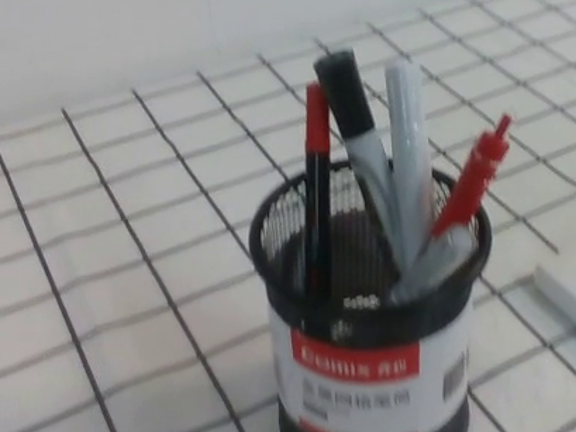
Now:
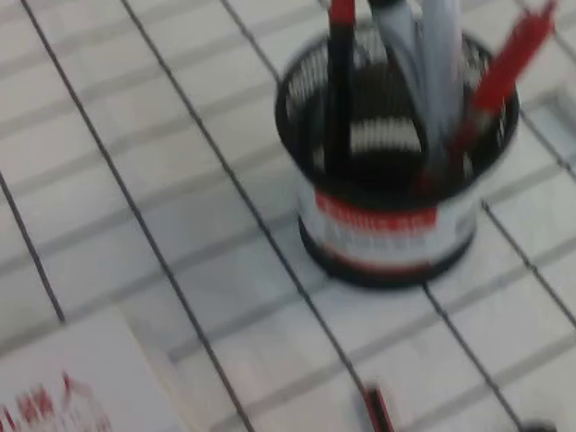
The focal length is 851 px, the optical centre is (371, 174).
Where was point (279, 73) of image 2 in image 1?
hidden
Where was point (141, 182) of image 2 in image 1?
[111, 370]
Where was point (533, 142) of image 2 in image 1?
[513, 322]
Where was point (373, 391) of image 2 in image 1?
out of view
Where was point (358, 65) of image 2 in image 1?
[334, 211]
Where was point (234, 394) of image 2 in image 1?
out of view
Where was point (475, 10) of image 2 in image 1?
hidden
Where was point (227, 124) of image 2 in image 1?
[204, 311]
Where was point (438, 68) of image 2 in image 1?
[403, 198]
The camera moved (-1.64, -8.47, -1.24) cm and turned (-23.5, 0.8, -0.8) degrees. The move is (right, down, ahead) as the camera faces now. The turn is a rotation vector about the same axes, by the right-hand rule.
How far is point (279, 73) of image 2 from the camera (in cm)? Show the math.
Same point in image 1: hidden, so can't triangulate
Depth: about 45.7 cm
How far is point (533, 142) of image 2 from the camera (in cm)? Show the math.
Same point in image 1: (513, 322)
Lens distortion: small
Corrected for the turn = (513, 322) rotated by (23.5, -0.8, 0.8) degrees = (503, -30)
Disparity in y = -30 - 142 = -172 px
Pixels from centre = -30 - 174 = -204 px
Depth = (focal length * move down - pixels from centre * move ahead) / disparity = (851 * (-8.47) - (-204) * (-1.24)) / (-172) = (-7207.97 - 252.96) / (-172) = -7460.93 / (-172) = 43.4 cm
